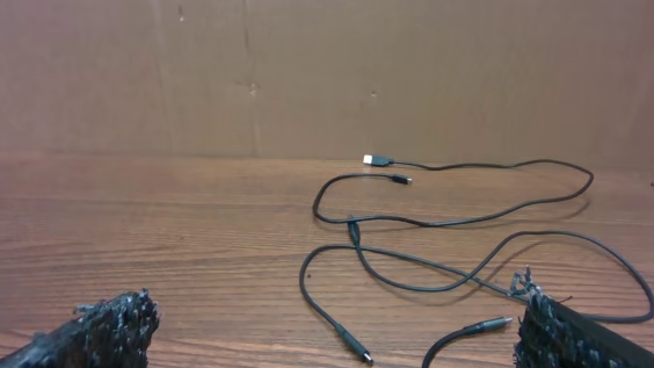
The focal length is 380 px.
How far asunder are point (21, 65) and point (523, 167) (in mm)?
837

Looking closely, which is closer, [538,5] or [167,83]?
[538,5]

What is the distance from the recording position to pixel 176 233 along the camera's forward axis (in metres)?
0.448

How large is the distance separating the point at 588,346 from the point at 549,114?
0.602 meters

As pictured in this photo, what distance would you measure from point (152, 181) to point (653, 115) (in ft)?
2.544

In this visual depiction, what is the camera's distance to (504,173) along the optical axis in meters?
0.583

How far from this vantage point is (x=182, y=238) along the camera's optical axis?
441 millimetres

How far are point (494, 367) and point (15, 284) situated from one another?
1.447 feet

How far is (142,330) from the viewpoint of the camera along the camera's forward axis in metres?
0.092

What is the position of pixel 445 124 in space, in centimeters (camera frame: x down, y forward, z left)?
(-9.5, 59.7, -19.2)

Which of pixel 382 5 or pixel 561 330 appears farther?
pixel 382 5

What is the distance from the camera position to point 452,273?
0.380 meters

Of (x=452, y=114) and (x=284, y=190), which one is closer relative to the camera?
(x=284, y=190)

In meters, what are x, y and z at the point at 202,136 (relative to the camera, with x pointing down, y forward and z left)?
(-0.081, 0.646, 0.211)

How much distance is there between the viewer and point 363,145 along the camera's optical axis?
0.626 metres

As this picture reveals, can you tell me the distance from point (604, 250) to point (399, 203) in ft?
0.786

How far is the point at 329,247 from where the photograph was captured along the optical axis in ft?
1.379

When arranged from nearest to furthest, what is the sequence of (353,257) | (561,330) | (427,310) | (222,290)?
(561,330) < (427,310) < (222,290) < (353,257)

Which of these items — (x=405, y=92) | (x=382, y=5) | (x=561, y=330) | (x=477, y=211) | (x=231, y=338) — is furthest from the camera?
(x=405, y=92)

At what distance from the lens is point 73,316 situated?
33.8cm

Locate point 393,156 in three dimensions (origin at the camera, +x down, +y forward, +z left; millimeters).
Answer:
(-47, 629, -113)

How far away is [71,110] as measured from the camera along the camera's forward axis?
0.648 meters

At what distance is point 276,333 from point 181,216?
0.232 metres
